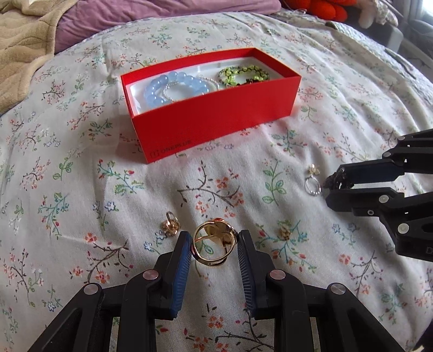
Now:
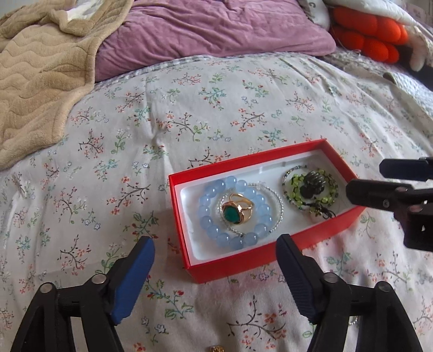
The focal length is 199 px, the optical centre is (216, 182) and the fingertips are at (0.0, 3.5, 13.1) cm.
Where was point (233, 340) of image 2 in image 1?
[186, 207]
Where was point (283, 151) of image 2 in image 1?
[218, 55]
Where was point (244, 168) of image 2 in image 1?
[184, 67]
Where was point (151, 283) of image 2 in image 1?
[102, 165]
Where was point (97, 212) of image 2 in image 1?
[57, 133]
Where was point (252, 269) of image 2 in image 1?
[198, 144]
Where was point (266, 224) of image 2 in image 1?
[204, 91]
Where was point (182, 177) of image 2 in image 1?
[132, 76]
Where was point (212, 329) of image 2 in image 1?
[164, 201]
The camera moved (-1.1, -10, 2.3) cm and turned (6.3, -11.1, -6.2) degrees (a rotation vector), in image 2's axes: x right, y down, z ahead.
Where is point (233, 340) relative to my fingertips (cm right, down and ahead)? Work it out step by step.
In image 1: (186, 207)
Lens distortion: too large to triangulate
Depth ≈ 13.3 cm
Right of the camera ≈ 1.5 cm
Down from the camera ≈ 13.8 cm
Offset = (right, down, depth) − fingertips = (1.5, 13.8, 13.3) − (0.0, 3.5, 13.1) = (1.5, 10.3, 0.2) cm
Would the fingertips close on that exact spot? no
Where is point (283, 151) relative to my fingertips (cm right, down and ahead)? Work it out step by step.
In image 1: (218, 55)
Lens distortion: too large to triangulate
Depth ≈ 20.1 cm
Right of the camera ≈ 7.1 cm
Down from the camera ≈ -3.2 cm
Offset = (right, down, depth) − fingertips = (7.1, -3.2, 20.1) − (0.0, 3.5, 13.1) = (7.1, -6.7, 7.0) cm
Would the fingertips close on that exact spot? no
